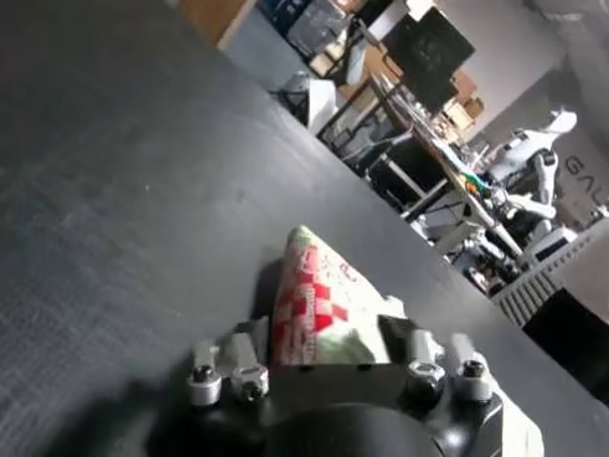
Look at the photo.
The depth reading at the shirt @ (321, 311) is twenty-two centimetres.
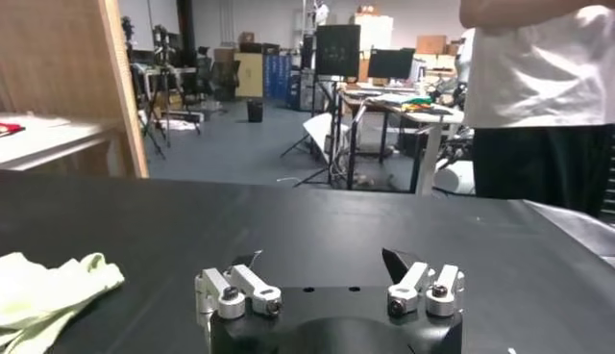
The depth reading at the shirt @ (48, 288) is thirty-two centimetres.
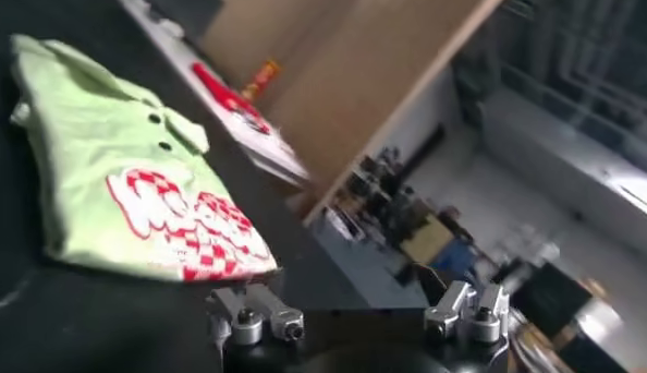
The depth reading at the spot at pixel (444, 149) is six hundred forty-eight centimetres.
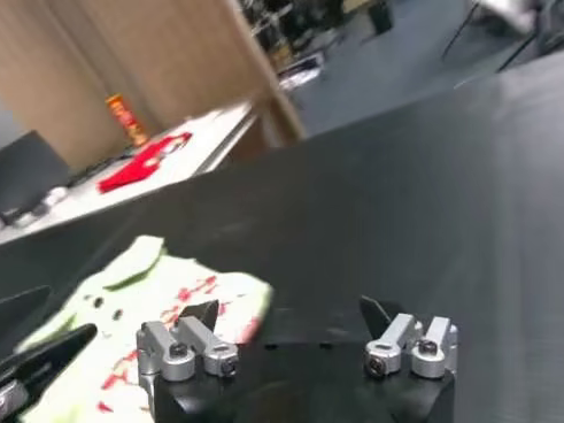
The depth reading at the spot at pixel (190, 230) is fifty-three centimetres.
